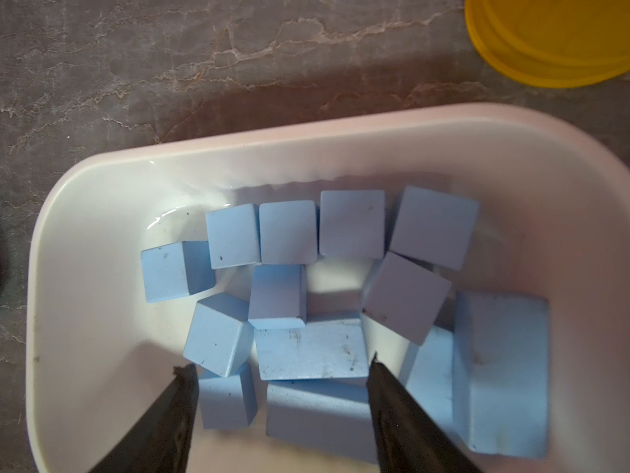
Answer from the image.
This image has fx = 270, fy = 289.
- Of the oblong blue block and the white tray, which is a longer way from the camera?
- the oblong blue block
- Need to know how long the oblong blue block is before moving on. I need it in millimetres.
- roughly 59 millimeters
